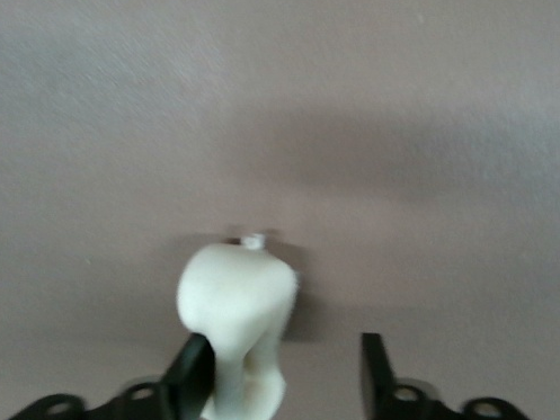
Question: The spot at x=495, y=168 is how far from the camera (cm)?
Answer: About 16.6 centimetres.

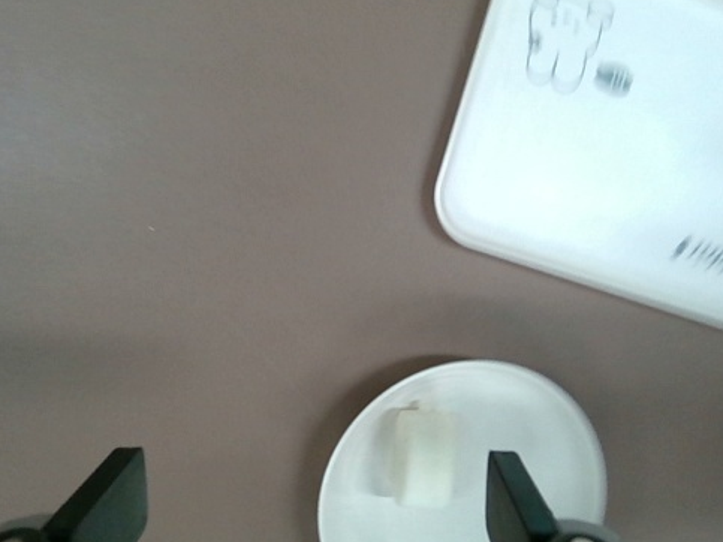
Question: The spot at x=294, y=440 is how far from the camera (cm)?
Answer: About 38.9 centimetres.

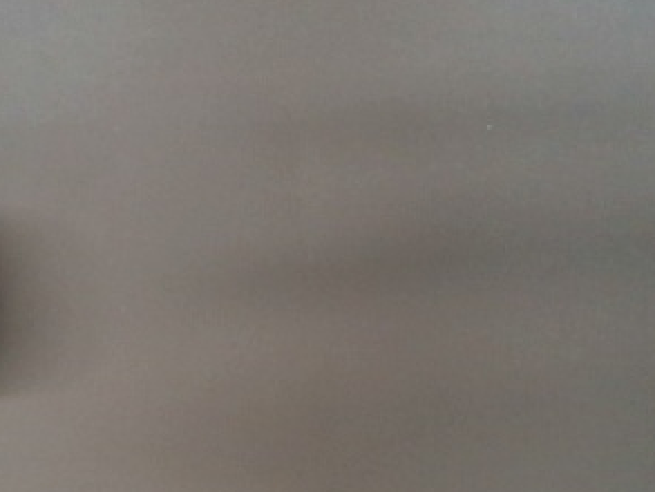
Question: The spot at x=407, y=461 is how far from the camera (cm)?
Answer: About 67.6 centimetres.

